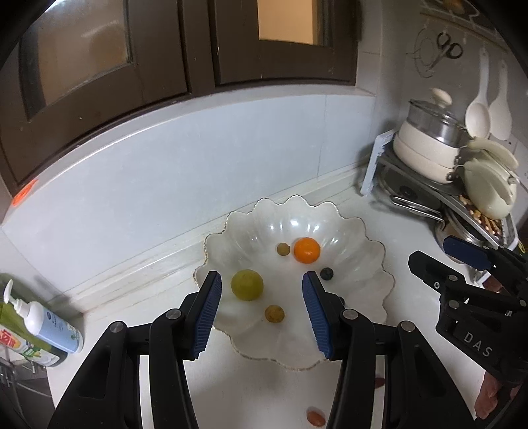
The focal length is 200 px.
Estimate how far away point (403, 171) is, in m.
0.331
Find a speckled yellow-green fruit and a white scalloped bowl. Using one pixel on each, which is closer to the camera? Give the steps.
Speckled yellow-green fruit: at (246, 283), depth ≈ 27.1 cm
White scalloped bowl: at (248, 242), depth ≈ 34.6 cm
Depths: 27.1 < 34.6
Closer: speckled yellow-green fruit
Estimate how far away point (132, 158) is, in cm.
20.2
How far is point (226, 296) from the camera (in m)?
0.281
